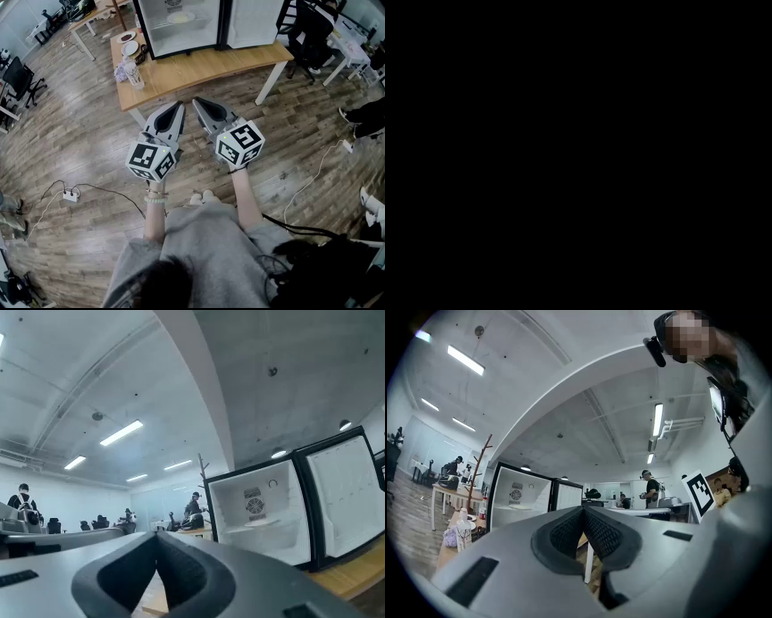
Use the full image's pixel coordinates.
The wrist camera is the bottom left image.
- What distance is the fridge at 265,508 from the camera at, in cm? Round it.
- 69 centimeters
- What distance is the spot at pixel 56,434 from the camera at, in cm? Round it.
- 245 centimeters
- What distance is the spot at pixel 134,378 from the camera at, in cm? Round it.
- 218 centimeters
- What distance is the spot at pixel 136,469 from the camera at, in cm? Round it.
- 560 centimeters
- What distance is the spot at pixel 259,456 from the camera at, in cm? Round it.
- 566 centimeters
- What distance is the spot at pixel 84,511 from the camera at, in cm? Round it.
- 381 centimeters
